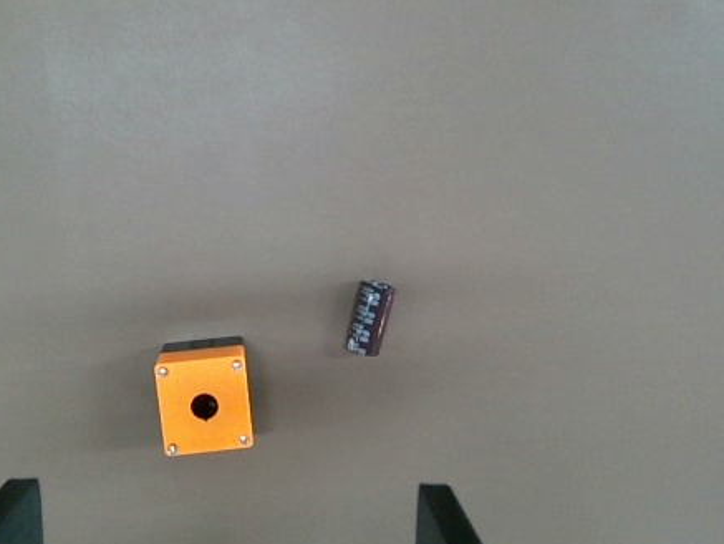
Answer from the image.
Measured from the fingertips, the small black cylinder is 39.5 cm away.
